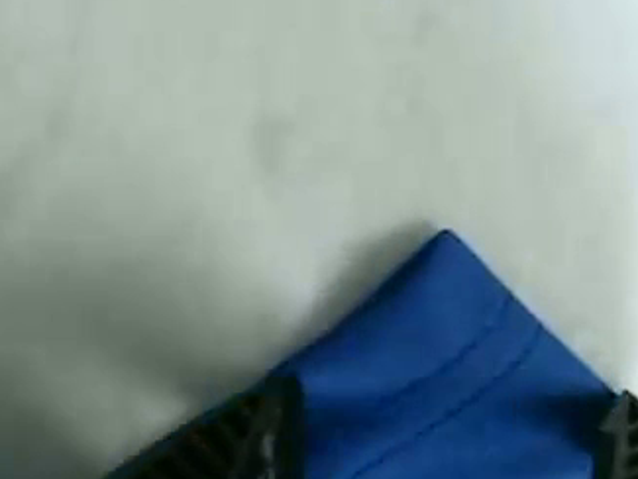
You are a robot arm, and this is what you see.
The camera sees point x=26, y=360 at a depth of 14 cm.
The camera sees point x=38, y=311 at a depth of 14 cm.
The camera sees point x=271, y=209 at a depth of 13 cm.
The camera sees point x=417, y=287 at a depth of 13 cm.
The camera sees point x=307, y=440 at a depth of 13 cm.
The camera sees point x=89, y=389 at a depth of 14 cm.
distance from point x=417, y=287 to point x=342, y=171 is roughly 2 cm
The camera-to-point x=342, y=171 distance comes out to 13 cm.
